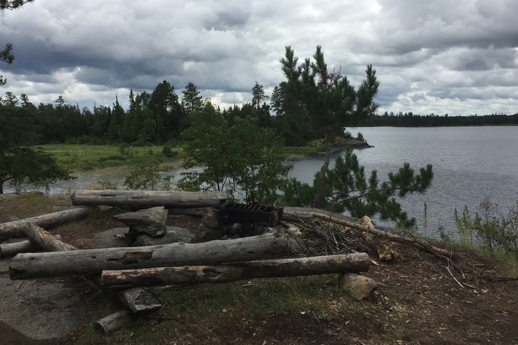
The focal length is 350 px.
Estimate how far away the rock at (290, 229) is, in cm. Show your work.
Endpoints: (282, 222), (301, 236)
True size ≈ 43.9 cm
Size in the image = √((301 - 282)² + (236 - 222)²) = 24 px
Depth = focal length · true size / size in the image = 350 · 43.9 / 24 = 640.2 cm
